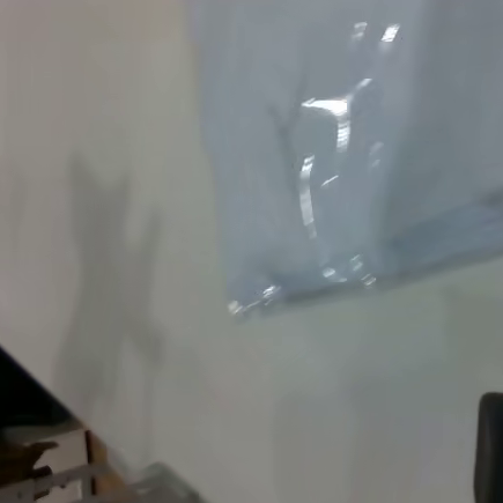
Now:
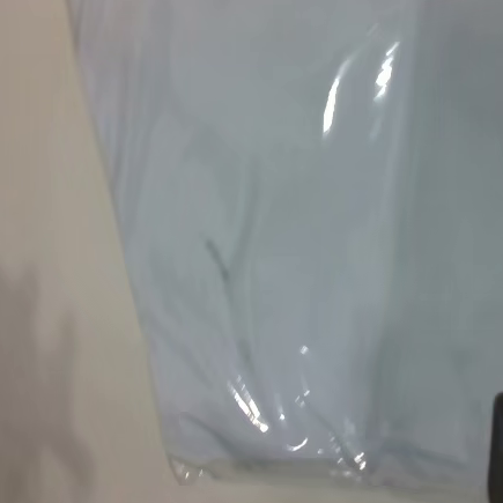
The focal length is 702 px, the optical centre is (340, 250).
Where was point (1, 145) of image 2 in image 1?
[111, 66]
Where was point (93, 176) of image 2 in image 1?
[188, 79]
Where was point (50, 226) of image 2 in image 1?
[148, 129]
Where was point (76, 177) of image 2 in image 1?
[174, 83]
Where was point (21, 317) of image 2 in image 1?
[117, 216]
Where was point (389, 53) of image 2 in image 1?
out of view
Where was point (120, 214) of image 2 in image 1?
[209, 108]
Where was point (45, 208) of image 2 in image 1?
[145, 115]
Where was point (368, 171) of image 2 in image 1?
[407, 33]
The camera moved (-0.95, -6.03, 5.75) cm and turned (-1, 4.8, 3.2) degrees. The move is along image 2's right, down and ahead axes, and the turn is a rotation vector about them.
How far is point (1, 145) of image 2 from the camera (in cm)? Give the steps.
Same point in image 1: (111, 66)
Lens distortion: small
Corrected for the turn = (111, 66) rotated by (1, -4.8, -3.2) degrees = (32, 62)
Parallax in y = 62 - 145 = -83 px
Pixels from centre = 62 - 250 = -188 px
Depth = (focal length * move down - pixels from centre * move ahead) / parallax = (702 * (-6.03) - (-188) * 5.75) / (-83) = (-4233.06 - (-1081)) / (-83) = -3152.06 / (-83) = 38.0 cm
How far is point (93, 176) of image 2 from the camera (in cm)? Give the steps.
Same point in image 1: (188, 79)
Lens distortion: small
Corrected for the turn = (188, 79) rotated by (1, -4.8, -3.2) degrees = (114, 73)
Parallax in y = 73 - 176 = -103 px
Pixels from centre = 73 - 250 = -177 px
Depth = (focal length * move down - pixels from centre * move ahead) / parallax = (702 * (-6.03) - (-177) * 5.75) / (-103) = (-4233.06 - (-1017.75)) / (-103) = -3215.31 / (-103) = 31.2 cm
